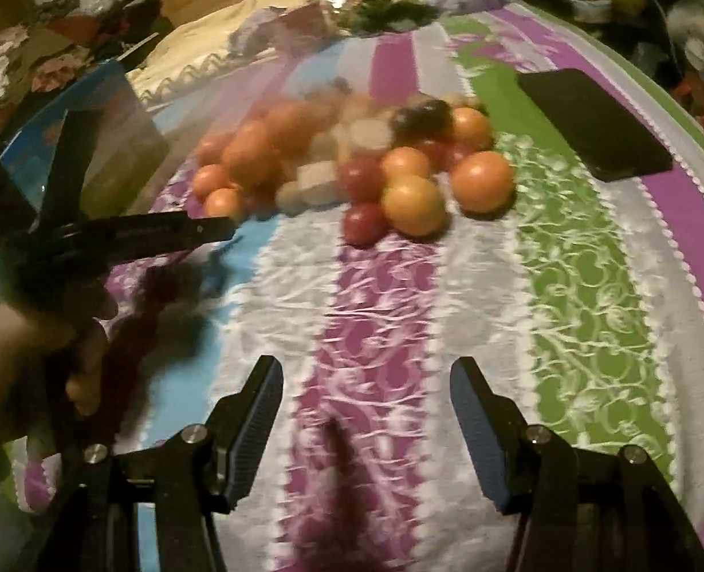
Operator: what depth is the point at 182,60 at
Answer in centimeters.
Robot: The point at 182,60 sits about 77.8 centimeters away.
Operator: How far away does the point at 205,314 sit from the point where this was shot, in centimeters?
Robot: I'd estimate 22.6 centimeters.
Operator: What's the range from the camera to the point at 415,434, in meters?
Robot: Roughly 0.134 meters.
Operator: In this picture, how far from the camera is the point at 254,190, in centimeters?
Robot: The depth is 26.6 centimeters.
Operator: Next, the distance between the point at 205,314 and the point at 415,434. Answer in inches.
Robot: About 6.4 inches, straight-line.
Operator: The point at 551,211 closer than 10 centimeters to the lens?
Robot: No.
